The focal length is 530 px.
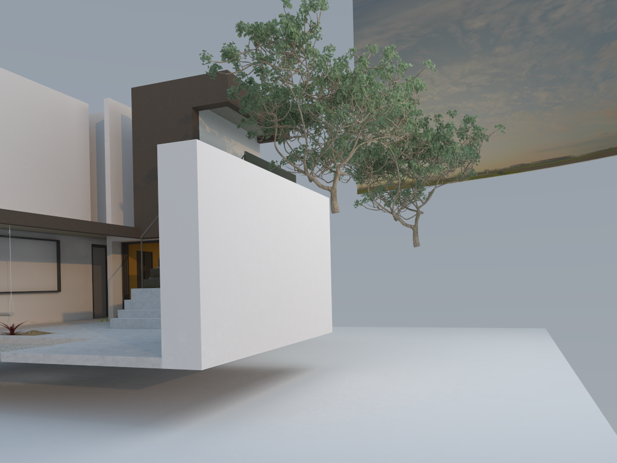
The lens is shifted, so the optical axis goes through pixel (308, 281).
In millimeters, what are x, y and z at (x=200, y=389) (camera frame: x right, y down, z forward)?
(-1559, 1564, 7713)

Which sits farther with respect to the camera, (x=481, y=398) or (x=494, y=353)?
(x=494, y=353)

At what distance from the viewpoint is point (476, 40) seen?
21011 millimetres

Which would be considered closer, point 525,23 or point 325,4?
point 325,4

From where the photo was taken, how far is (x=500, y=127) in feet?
52.5

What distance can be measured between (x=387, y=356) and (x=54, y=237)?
8.67m

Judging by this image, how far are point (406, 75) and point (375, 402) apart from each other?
19454 millimetres

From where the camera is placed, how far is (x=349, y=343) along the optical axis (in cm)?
1312

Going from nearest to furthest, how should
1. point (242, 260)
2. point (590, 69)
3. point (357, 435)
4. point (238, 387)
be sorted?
point (357, 435) < point (242, 260) < point (238, 387) < point (590, 69)

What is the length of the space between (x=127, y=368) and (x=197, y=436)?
523cm

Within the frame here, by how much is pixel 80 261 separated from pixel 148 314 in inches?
205

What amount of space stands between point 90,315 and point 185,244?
996cm

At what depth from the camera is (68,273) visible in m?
13.6

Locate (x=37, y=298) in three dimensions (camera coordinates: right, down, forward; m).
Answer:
(-6.46, 0.40, 12.68)

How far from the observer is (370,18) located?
23.6 m

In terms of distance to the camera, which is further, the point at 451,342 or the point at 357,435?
the point at 451,342

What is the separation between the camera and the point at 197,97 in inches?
496

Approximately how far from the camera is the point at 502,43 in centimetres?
2034

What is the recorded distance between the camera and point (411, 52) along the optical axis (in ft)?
74.3

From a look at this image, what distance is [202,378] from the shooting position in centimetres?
868

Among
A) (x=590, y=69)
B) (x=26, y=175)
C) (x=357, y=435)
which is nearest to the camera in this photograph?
(x=357, y=435)

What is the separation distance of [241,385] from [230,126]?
8.70m

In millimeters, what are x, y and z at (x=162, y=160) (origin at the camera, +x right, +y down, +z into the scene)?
(-1534, -1271, 5585)
